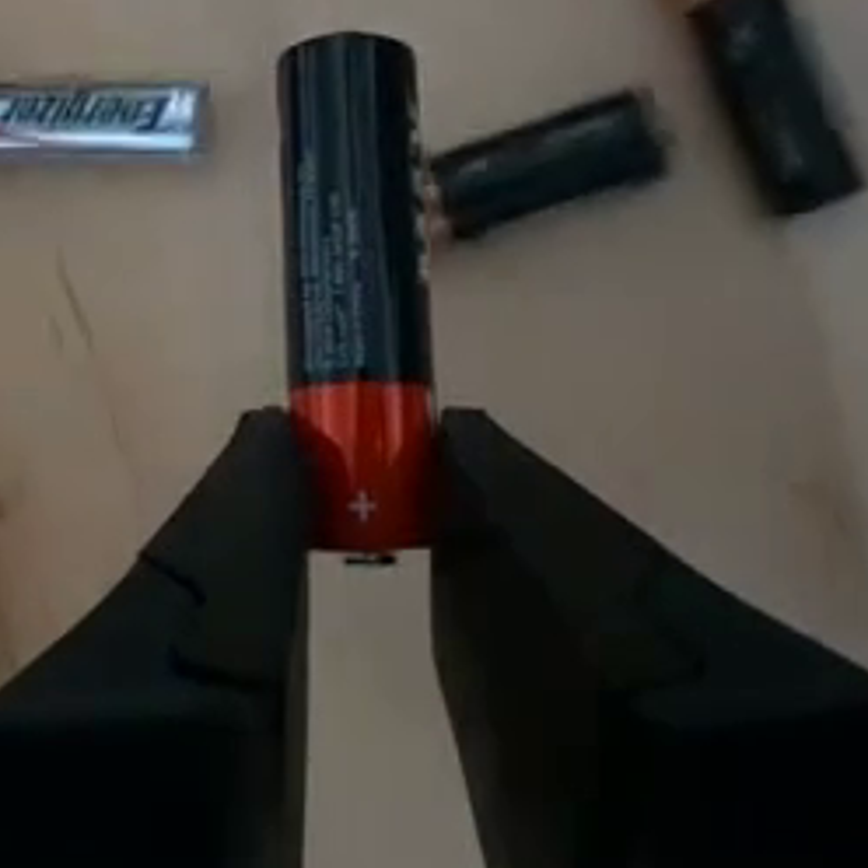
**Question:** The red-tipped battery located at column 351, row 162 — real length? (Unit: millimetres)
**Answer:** About 49 mm.

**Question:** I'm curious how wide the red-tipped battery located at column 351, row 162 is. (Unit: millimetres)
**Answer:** About 13 mm.

